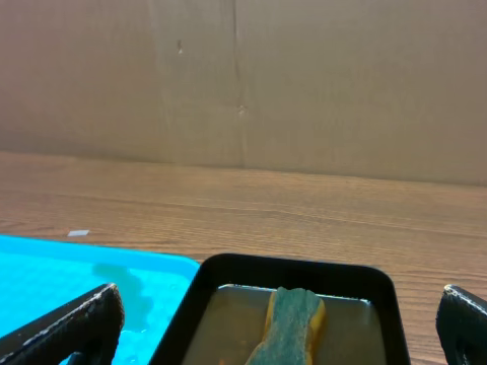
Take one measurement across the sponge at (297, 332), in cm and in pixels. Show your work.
Physical size ~ 4.3 cm
Edges: (266, 324), (316, 338)
Apparent size = sqrt((316 - 266)**2 + (338 - 324)**2) = 52 px
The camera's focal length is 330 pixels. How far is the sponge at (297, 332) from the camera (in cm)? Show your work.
Depth = focal length * physical size / apparent size = 330 * 4.3 / 52 = 27.3 cm
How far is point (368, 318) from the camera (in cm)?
31.6
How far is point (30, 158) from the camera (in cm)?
70.9
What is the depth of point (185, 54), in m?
0.58
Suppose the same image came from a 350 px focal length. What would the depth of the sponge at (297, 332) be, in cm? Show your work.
Depth = focal length * physical size / apparent size = 350 * 4.3 / 52 = 28.9 cm
